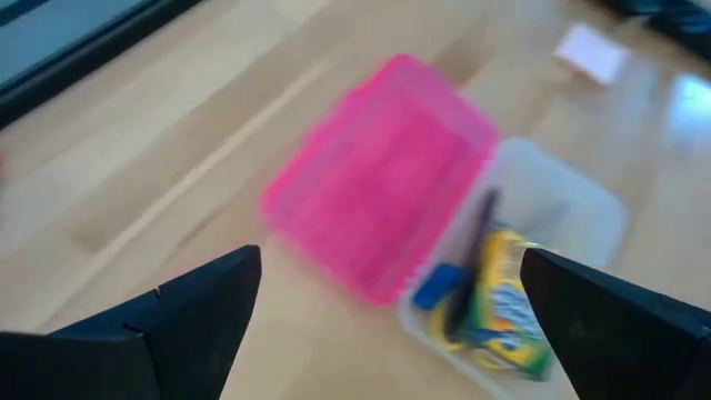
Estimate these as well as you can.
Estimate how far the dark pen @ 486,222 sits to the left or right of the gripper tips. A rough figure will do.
right: 11 cm
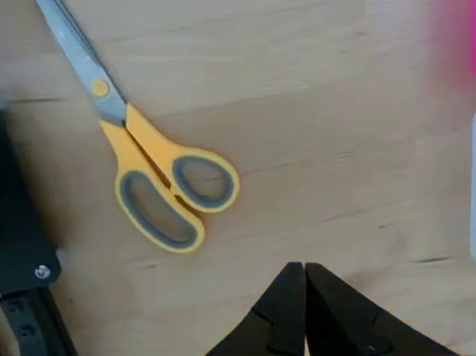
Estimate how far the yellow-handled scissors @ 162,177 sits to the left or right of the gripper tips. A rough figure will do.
left: 8 cm
